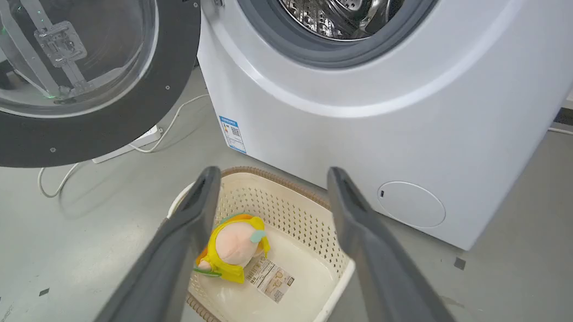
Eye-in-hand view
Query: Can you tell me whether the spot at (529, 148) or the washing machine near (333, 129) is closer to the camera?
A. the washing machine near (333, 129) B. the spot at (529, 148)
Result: B
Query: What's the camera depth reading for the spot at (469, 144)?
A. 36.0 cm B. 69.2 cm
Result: A
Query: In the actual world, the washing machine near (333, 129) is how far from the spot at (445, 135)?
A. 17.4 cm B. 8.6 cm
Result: A
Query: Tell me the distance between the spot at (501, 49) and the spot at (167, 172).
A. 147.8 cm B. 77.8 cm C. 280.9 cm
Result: B
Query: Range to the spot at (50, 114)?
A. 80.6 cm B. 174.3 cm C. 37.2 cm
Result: C
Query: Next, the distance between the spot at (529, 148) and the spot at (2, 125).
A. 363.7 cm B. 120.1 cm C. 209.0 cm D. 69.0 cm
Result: D
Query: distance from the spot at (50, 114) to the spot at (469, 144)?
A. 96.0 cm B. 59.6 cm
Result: B
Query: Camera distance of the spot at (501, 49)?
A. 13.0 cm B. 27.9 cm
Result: B
